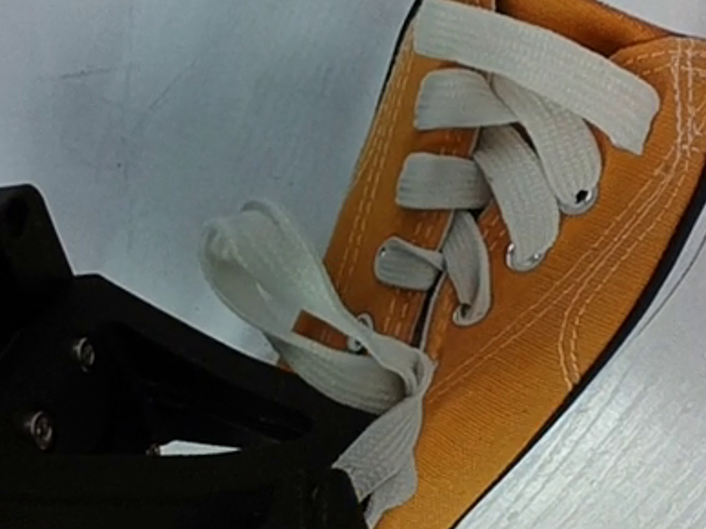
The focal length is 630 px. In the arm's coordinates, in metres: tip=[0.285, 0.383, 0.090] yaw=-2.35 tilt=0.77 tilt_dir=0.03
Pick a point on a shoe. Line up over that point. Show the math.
Shoe: pixel (555, 148)
Going straight down, the gripper lands at: (451, 406)
Offset right in the image ≈ 0.026 m
Offset up in the image ≈ 0.056 m
Image right, in the arm's axes = (cos(yaw), sin(yaw)) = (cos(-2.35), sin(-2.35)) = (-0.703, -0.711)
Image up, in the arm's axes = (-sin(yaw), cos(yaw)) = (0.711, -0.703)
Move = offset right * image right + offset up * image up = 0.026 * (-0.703, -0.711) + 0.056 * (0.711, -0.703) = (0.022, -0.058) m
New position = tip + move = (0.285, 0.383) + (0.022, -0.058) = (0.307, 0.325) m
Length of the move = sqrt(0.022^2 + (-0.058)^2) = 0.062 m
Lined up before the move (within 0.02 m)? 0.062 >= 0.02, so no
